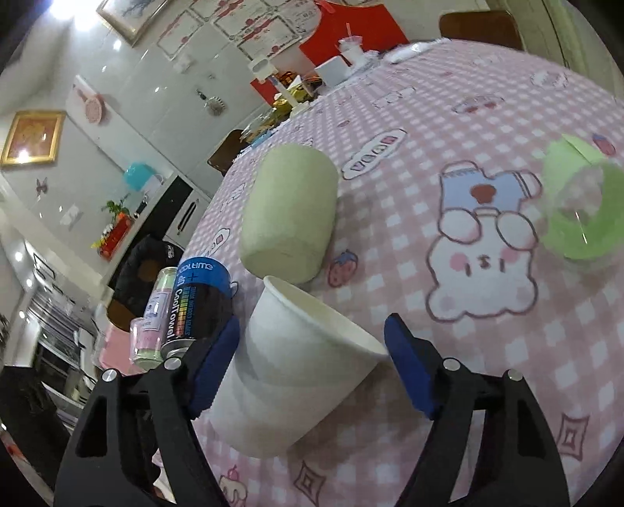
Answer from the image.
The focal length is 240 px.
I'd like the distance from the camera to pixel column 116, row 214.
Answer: 44.1 inches
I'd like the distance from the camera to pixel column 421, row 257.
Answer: 5.7 inches
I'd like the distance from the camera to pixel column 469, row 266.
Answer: 4.7 inches
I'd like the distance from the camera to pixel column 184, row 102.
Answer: 40.2 inches
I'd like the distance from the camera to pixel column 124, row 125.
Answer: 41.1 inches
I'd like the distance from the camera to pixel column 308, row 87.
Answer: 28.0 inches
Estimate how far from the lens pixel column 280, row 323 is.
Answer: 3.7 inches
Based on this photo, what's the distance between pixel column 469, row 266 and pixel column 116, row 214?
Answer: 65.3 inches
